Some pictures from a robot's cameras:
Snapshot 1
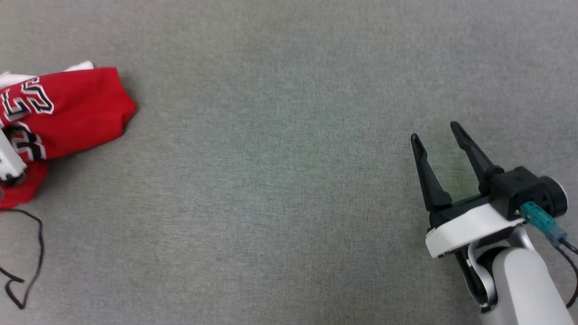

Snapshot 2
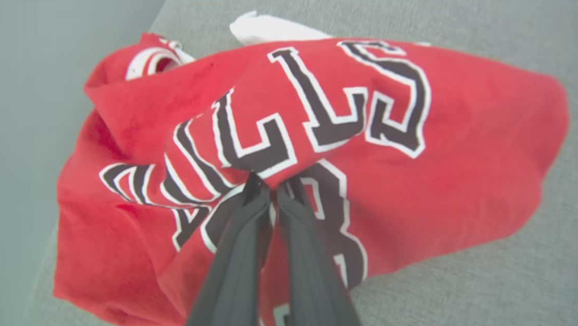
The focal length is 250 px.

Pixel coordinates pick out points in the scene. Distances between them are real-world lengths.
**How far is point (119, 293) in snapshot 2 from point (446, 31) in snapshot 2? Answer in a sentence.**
Point (119, 293) in snapshot 2 and point (446, 31) in snapshot 2 are 26.0 cm apart.

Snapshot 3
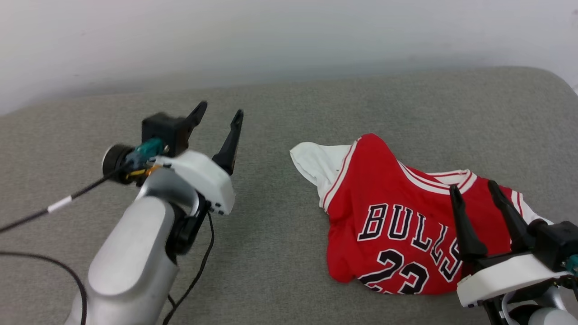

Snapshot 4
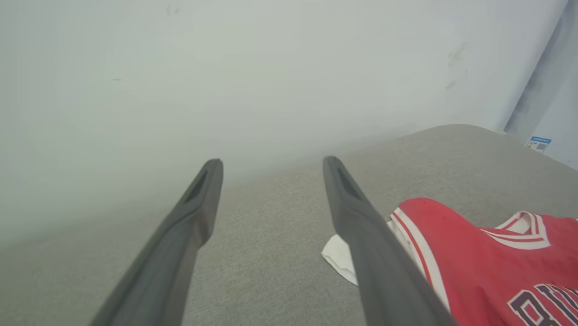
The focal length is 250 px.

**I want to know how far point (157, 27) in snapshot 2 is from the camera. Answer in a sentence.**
The camera sees point (157, 27) in snapshot 2 at a depth of 19.4 cm.

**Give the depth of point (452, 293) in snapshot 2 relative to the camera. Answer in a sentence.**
The photo places point (452, 293) in snapshot 2 at a depth of 14.9 cm.

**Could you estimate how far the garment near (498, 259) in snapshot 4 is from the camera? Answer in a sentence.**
The camera sees the garment near (498, 259) in snapshot 4 at a depth of 26.5 cm.

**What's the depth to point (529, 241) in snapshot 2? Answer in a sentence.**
The distance between the camera and point (529, 241) in snapshot 2 comes out to 15.1 cm.

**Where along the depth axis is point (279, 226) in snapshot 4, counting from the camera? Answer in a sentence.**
The distance between the lens and point (279, 226) in snapshot 4 is 34.0 cm.

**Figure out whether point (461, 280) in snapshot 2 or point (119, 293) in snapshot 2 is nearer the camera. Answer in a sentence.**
When point (119, 293) in snapshot 2 and point (461, 280) in snapshot 2 are compared by distance to the camera, the closer is point (119, 293) in snapshot 2.

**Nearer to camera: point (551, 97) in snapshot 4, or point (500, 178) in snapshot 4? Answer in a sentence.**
Between point (551, 97) in snapshot 4 and point (500, 178) in snapshot 4, the one closer to the camera is point (500, 178) in snapshot 4.

